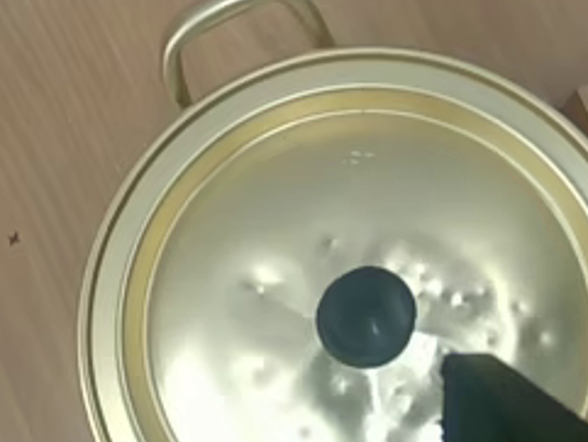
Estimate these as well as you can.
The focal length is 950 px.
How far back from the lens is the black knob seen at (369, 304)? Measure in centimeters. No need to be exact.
25 cm
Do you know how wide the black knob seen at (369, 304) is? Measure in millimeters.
26 mm
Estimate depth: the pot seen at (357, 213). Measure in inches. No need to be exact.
11 in
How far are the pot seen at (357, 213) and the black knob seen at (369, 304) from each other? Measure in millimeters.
41 mm
